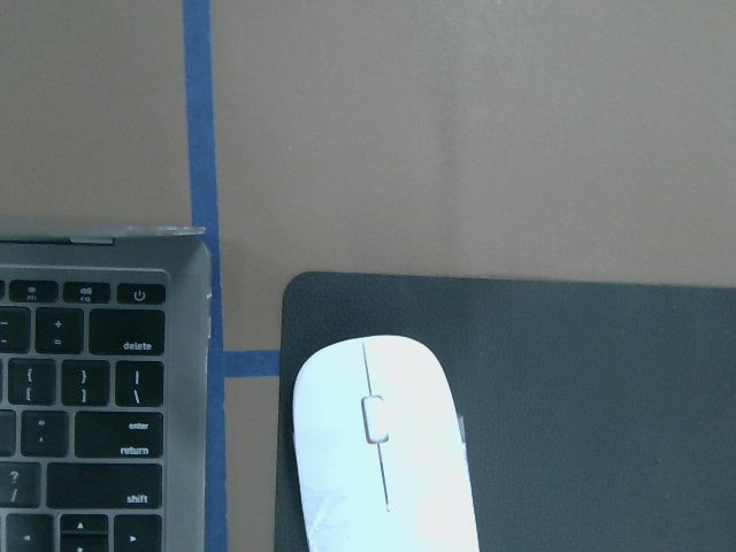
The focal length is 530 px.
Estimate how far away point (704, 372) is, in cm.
20.6
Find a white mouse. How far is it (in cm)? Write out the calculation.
Location: (384, 482)
Edges: (297, 460), (462, 439)
Apparent span = √((462 − 297)² + (460 − 439)²) = 166 px
Actual span ≈ 6.1 cm
Distance = focal length × actual span / apparent span = 530 × 6.1 / 166 = 19.5 cm
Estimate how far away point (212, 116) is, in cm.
19.7
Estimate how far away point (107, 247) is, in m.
0.189
